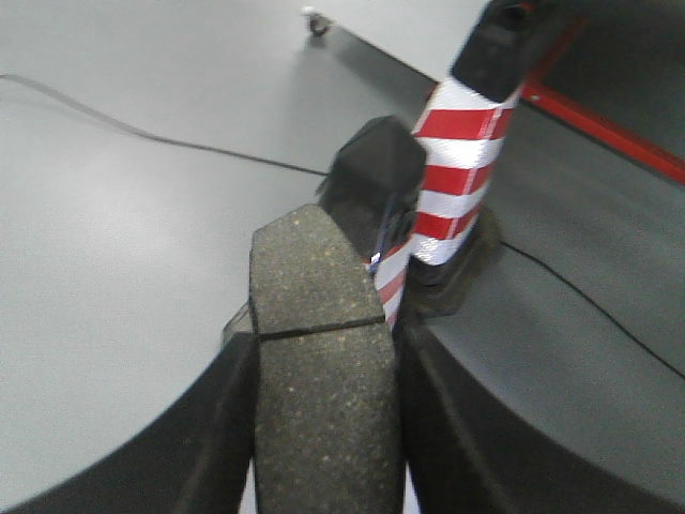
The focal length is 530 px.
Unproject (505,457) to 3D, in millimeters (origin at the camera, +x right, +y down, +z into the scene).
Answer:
(26, 33, 80)

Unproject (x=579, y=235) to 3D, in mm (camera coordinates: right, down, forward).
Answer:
(632, 0, 1358)

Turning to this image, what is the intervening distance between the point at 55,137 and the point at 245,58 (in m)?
0.592

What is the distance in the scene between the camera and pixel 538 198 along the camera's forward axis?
1.412 meters

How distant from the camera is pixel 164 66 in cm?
155.1

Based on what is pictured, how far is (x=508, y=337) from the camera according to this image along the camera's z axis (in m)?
1.188

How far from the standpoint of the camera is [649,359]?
1.189 meters

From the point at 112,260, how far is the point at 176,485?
1191 mm

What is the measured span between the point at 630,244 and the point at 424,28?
76.7cm

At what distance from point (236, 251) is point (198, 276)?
106 millimetres

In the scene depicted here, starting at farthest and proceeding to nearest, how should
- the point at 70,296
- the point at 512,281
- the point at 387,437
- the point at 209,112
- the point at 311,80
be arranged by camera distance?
the point at 311,80 > the point at 209,112 > the point at 512,281 > the point at 70,296 > the point at 387,437

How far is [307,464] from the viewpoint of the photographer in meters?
0.110

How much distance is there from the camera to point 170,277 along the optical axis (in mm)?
1169

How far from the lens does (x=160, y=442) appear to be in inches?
3.53

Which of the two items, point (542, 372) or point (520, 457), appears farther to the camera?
point (542, 372)

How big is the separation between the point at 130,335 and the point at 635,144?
1.283 m

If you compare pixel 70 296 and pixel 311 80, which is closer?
pixel 70 296

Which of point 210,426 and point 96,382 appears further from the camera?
point 96,382

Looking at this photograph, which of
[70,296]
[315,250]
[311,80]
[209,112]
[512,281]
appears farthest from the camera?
[311,80]

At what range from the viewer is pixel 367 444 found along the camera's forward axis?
0.362ft

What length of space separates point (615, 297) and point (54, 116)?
1.479m

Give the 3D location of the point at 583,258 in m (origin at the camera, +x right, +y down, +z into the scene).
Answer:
(0.626, 0.059, 1.322)

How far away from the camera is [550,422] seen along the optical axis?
3.598ft
